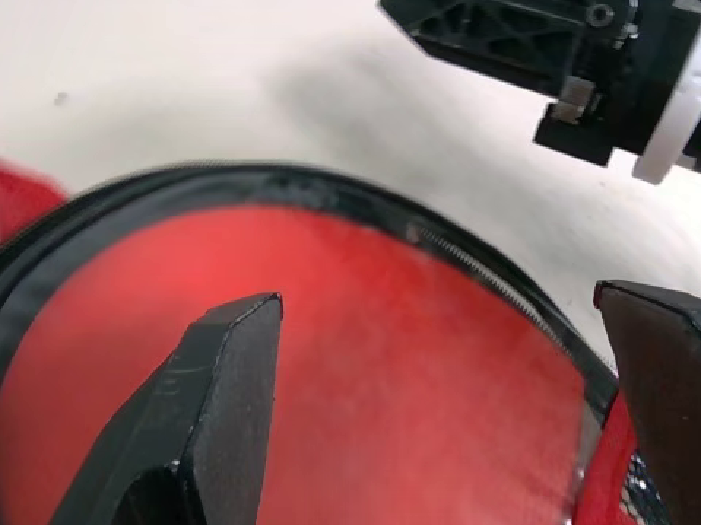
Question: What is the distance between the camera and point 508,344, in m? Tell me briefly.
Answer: 0.192 meters.

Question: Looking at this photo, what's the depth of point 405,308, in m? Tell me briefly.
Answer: Roughly 0.189 meters.

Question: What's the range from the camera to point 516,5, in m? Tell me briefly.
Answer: About 0.177 meters from the camera.

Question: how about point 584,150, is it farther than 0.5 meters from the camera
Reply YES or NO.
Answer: NO

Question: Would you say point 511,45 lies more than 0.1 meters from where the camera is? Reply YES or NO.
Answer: YES

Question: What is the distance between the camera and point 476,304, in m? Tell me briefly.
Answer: Depth: 0.198 meters.

